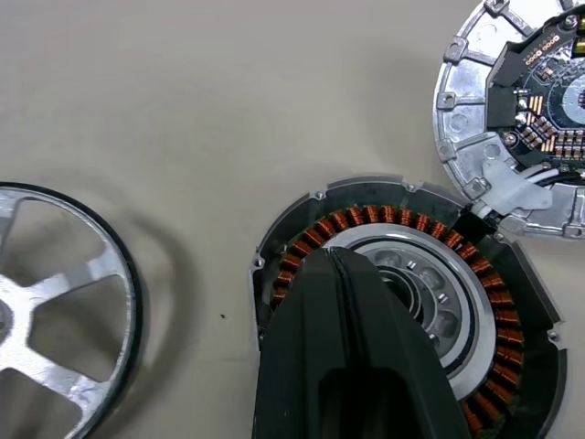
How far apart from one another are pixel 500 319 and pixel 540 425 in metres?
0.026

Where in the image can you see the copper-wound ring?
(506, 336)

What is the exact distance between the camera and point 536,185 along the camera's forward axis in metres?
0.104

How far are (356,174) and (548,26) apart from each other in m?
0.072

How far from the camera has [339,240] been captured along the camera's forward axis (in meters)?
0.108

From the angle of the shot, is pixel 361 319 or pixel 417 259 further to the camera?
pixel 417 259

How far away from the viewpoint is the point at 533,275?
4.07 inches

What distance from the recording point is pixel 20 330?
9.7cm

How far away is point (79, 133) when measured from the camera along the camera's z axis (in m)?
0.145

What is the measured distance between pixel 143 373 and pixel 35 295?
3.8 centimetres

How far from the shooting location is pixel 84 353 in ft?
0.336

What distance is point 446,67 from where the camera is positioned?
111mm

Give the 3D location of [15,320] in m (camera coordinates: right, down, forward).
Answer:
(-0.075, 0.028, 0.098)

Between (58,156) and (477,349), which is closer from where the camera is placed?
(477,349)

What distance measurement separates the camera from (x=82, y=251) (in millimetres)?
117

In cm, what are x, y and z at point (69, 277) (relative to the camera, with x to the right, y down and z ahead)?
(-6.4, 1.7, 10.5)

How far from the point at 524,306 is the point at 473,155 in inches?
1.84
